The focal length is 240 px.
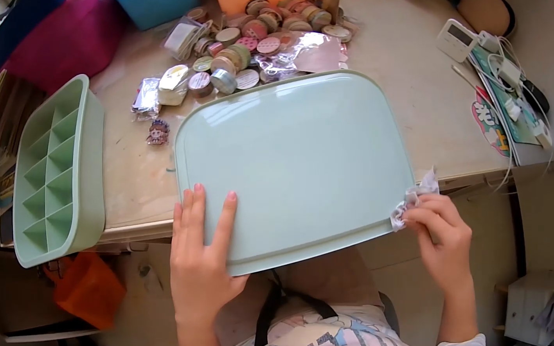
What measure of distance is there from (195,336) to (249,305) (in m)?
0.214

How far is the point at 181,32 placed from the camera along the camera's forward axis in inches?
13.09

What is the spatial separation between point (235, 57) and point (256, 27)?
69mm

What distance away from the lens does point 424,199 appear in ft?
0.882

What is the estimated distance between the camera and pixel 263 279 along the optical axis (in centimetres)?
51.7

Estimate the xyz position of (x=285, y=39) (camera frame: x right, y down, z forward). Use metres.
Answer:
(0.011, -0.212, 0.338)

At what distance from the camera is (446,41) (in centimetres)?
35.6

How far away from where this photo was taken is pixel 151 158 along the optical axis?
0.318m

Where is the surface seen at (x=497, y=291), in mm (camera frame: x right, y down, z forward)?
(1253, 629, 792)

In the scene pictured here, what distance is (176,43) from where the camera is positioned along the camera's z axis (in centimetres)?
33.6

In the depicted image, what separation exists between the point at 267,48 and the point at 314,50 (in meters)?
0.071

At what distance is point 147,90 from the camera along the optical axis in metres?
0.340

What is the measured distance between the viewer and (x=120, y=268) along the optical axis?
36.61 inches

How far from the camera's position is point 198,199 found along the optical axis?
27.8 centimetres

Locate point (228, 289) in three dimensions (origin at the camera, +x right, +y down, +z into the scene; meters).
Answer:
(-0.058, 0.135, 0.255)
